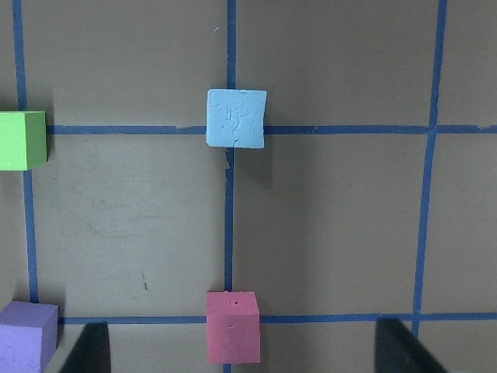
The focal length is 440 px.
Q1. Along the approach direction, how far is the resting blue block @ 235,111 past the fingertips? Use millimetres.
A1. Moving straight along its axis, the tool tip reaches the level of the resting blue block @ 235,111 after 302 millimeters.

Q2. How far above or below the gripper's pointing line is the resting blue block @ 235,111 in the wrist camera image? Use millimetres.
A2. In the tool frame, the resting blue block @ 235,111's up/down displacement from the approach line is 88 millimeters up.

